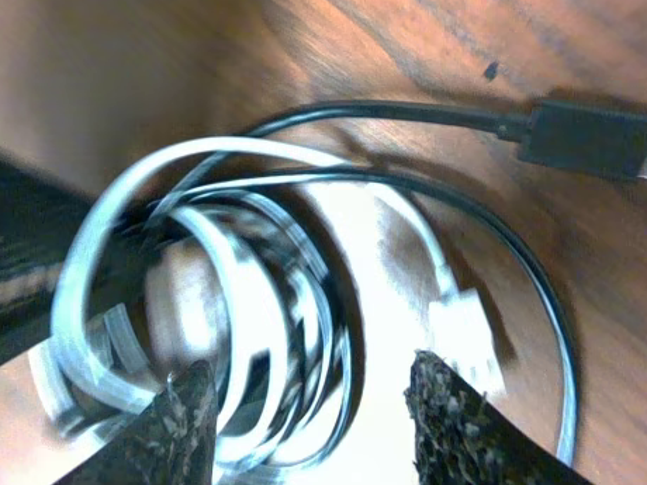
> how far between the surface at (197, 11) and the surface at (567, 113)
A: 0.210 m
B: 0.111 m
B
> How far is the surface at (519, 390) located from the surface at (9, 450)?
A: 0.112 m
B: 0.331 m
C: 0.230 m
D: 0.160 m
C
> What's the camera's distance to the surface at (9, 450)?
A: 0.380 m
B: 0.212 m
B
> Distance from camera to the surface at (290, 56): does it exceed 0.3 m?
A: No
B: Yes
A
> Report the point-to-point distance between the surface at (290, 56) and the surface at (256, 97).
0.016 m
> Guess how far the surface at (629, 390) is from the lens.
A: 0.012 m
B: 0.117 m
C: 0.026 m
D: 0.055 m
B
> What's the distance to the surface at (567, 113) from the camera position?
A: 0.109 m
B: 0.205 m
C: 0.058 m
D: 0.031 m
A
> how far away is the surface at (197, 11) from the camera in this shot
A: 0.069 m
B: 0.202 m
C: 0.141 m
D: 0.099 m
C
